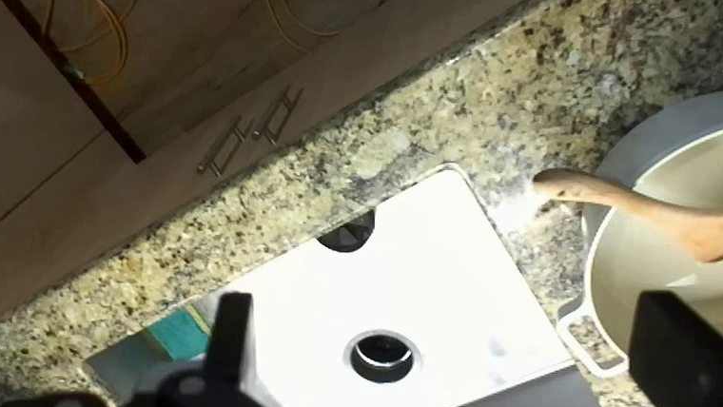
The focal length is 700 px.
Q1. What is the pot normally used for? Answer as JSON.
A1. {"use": "cooking food"}

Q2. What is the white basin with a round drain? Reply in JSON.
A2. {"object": "sink"}

Q3. I want to know how far the point at 123,91 is from the camera. Answer in cm. Tell me briefly.
A3. About 158.4 cm from the camera.

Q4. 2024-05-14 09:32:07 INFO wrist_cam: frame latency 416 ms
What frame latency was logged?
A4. 416 ms

Q5. Which one is deeper in the image, the sink at 409,259 or the point at 596,348? Answer in a sentence.
A5. The sink at 409,259 is the farther one.

Q6. From the camera's viewpoint, is the point at 342,189 closer in than the point at 74,185?
A6. yes

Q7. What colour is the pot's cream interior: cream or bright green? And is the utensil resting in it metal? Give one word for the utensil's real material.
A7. Wooden

